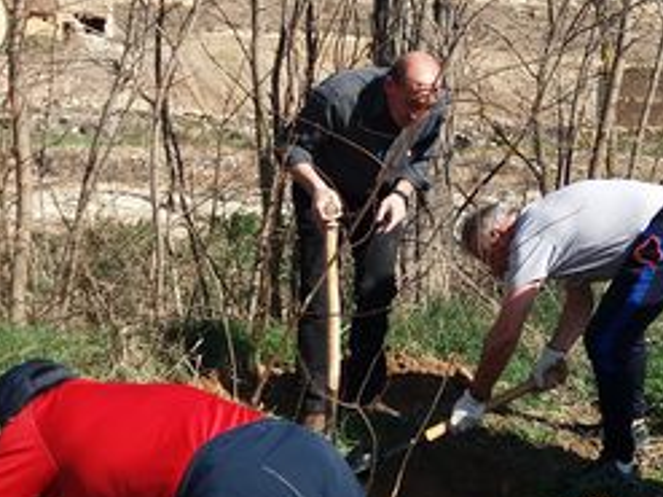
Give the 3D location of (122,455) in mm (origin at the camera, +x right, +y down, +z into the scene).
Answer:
(-436, 436, 3170)

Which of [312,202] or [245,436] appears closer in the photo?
[245,436]

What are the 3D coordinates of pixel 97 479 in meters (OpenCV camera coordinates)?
(-0.49, 0.49, 3.19)

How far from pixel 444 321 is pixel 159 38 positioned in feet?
6.34

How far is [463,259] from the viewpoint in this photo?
7.64 metres

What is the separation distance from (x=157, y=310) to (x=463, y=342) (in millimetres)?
1447

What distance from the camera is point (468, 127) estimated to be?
7.45 metres

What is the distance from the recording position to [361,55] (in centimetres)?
707

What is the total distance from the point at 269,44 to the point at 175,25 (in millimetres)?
762

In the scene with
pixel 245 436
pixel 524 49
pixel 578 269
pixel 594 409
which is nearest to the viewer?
pixel 245 436

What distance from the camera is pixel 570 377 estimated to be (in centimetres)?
667

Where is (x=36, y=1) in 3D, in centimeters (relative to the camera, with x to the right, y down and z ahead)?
(-130, -110, 683)

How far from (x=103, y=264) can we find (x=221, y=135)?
1.01 metres

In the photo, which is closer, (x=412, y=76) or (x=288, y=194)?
(x=412, y=76)

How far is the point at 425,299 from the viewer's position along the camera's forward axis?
7.42m

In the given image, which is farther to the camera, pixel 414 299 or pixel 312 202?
pixel 414 299

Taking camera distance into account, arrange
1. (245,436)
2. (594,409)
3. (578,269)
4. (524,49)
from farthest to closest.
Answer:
1. (524,49)
2. (594,409)
3. (578,269)
4. (245,436)

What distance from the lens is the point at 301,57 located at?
22.4ft

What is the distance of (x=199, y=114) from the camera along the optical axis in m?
6.85

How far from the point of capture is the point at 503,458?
6.01m

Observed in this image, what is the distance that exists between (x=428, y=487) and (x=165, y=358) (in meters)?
1.25

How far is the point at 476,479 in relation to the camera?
19.6 feet

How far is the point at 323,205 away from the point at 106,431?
2.19m
